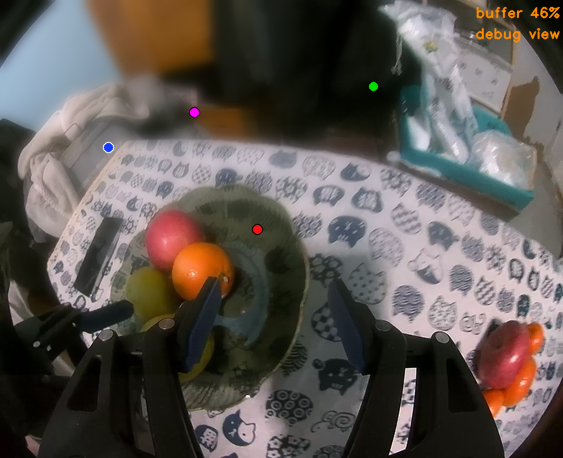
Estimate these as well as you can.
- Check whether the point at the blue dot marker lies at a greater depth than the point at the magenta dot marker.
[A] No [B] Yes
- [A] No
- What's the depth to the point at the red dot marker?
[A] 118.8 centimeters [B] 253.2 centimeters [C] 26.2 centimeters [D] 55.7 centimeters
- [C] 26.2 centimeters
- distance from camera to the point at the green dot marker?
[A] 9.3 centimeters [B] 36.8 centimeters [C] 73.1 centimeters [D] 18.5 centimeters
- [B] 36.8 centimeters
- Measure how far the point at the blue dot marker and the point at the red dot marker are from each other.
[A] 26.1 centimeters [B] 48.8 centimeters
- [B] 48.8 centimeters
